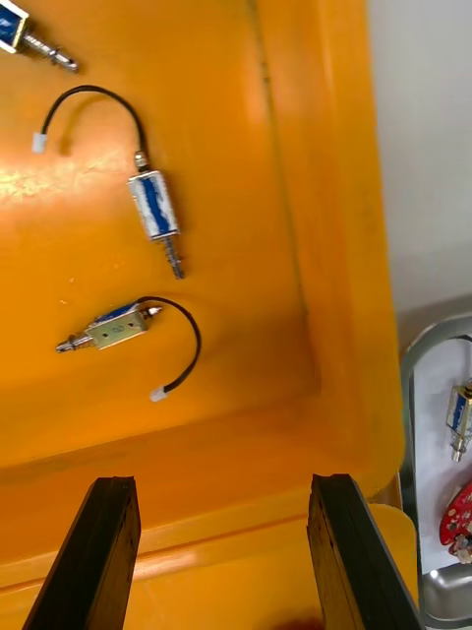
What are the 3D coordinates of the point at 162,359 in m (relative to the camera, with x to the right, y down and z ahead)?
(-0.037, 0.031, 0.222)

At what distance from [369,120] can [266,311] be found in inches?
4.49

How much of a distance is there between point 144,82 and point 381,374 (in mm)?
166

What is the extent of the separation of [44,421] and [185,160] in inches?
6.69

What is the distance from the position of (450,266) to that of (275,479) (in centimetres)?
15.4

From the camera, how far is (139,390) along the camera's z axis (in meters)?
0.227

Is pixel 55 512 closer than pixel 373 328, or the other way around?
pixel 373 328

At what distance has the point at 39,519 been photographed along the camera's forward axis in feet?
0.649

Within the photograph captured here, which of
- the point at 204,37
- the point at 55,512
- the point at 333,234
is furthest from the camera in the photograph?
the point at 55,512

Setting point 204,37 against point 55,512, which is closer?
point 204,37

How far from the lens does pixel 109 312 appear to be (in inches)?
8.14

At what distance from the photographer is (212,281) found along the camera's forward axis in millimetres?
209

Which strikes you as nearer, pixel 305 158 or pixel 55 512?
pixel 305 158

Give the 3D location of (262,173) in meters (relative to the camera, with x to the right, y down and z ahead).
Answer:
(0.018, -0.066, 0.193)

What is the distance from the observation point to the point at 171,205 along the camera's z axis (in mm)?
194

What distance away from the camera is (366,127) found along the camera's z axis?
0.423 feet

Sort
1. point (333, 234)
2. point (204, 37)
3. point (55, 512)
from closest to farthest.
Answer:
point (333, 234) < point (204, 37) < point (55, 512)

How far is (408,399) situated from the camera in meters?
0.237

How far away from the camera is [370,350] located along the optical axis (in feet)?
0.515

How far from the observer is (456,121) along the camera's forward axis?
0.194m

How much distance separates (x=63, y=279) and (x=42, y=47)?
103mm

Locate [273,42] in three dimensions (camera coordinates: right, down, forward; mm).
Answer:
(20, -113, 164)

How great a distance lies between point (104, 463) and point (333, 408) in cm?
13.7
